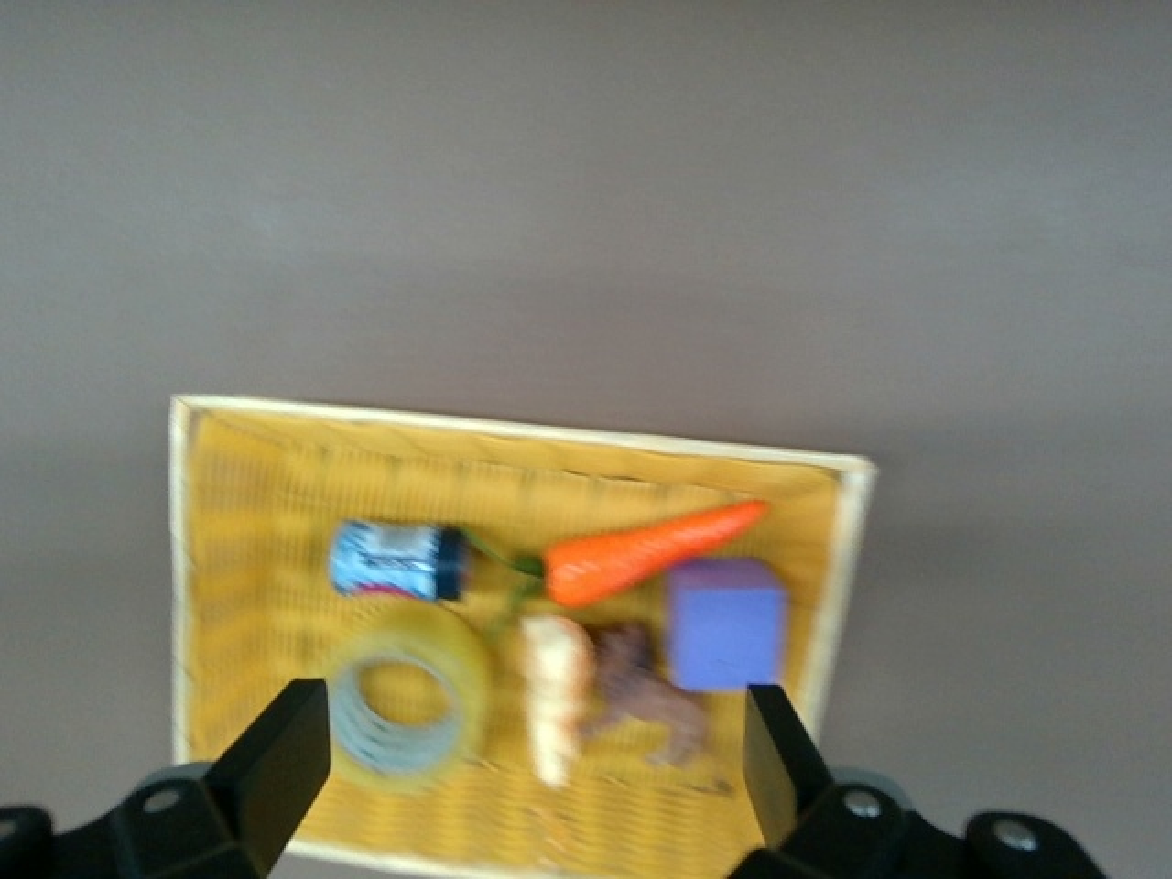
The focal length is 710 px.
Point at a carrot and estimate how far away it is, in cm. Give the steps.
Location: (588, 568)
Edge pixels: (544, 579), (732, 538)
Size in the image = √((732 - 544)² + (579 - 538)²) = 192 px
Actual size ≈ 12.1 cm
Depth = focal length × actual size / size in the image = 710 × 12.1 / 192 = 44.7 cm
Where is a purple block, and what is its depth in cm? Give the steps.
Location: (726, 603)
Edge pixels: (727, 559), (727, 689)
Size in the image = 689 - 559 = 130 px
Actual size ≈ 7.9 cm
Depth = focal length × actual size / size in the image = 710 × 7.9 / 130 = 43.1 cm
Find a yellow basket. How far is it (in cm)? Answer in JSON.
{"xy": [266, 471], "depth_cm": 45.1}
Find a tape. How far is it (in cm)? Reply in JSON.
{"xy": [400, 759], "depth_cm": 46.1}
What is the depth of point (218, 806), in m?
0.110
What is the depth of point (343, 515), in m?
0.466
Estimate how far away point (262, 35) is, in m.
0.423
